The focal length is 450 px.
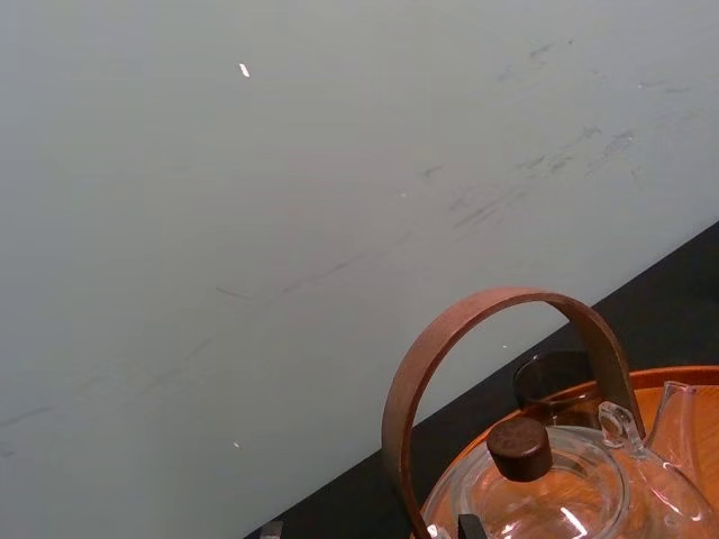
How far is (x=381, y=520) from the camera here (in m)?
0.34

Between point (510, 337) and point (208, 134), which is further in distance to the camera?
point (510, 337)

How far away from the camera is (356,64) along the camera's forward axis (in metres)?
0.35

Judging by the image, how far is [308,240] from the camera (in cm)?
36.2

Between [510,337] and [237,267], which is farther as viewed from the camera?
[510,337]

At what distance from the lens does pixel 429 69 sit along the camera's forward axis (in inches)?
14.55

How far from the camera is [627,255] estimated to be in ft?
1.63

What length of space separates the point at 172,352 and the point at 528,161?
356mm

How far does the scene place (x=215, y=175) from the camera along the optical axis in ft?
1.07

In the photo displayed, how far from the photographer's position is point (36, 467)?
0.31 metres

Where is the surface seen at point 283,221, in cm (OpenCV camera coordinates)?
(-6.3, -3.8, 35.3)

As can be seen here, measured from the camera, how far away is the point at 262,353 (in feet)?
1.20

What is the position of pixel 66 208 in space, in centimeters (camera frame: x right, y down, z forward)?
(-20.0, -4.1, 29.8)

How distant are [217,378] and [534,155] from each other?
1.146 ft

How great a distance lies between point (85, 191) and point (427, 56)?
0.916 ft

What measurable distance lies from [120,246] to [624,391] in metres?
0.33

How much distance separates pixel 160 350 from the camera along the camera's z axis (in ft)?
1.10

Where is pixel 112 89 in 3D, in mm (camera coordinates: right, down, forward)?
(-167, -121, 295)

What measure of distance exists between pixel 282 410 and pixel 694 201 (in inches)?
20.35

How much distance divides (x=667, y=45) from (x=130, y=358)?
1.908 feet
